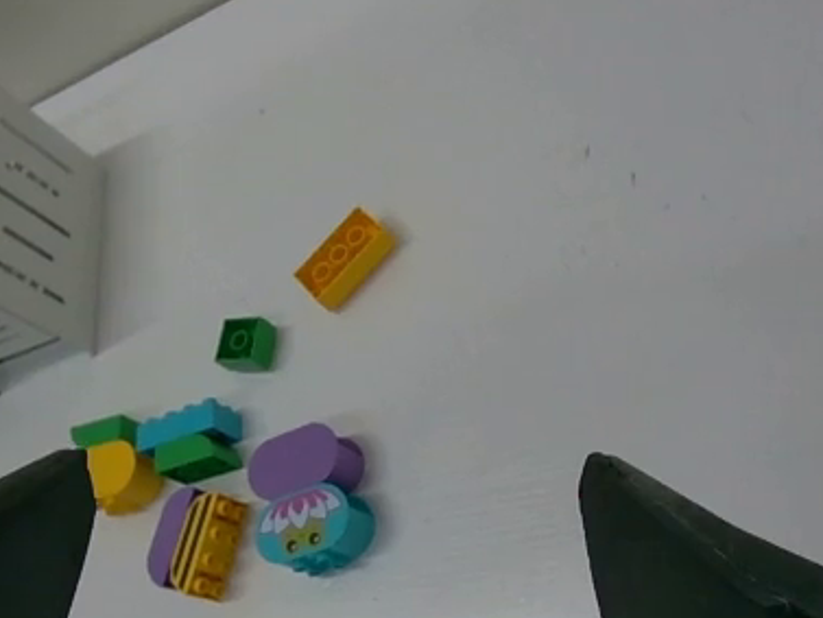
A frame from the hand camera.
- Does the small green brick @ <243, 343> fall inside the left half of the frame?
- yes
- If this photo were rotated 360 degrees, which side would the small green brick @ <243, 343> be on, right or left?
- left
